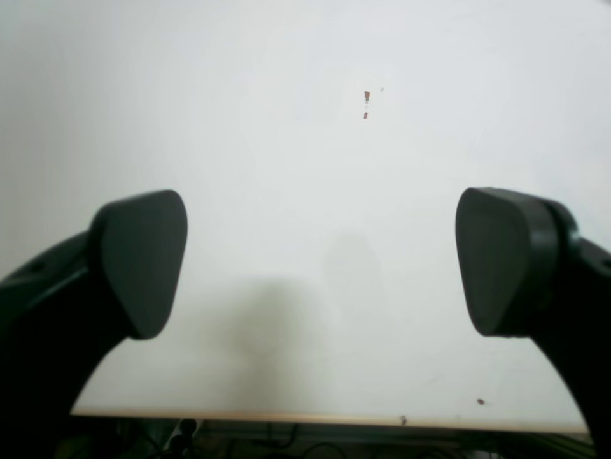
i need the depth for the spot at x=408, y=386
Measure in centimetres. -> 16.4 cm.
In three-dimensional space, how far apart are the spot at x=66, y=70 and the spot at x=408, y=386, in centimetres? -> 39.9 cm.
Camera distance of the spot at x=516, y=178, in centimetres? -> 19.5 cm.
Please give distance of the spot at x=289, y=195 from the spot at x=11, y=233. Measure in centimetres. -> 21.6 cm.
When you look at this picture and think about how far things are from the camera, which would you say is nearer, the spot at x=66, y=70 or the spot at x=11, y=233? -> The spot at x=11, y=233.
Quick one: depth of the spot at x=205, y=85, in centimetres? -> 28.7 cm.
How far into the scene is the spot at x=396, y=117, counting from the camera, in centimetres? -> 23.0 cm.
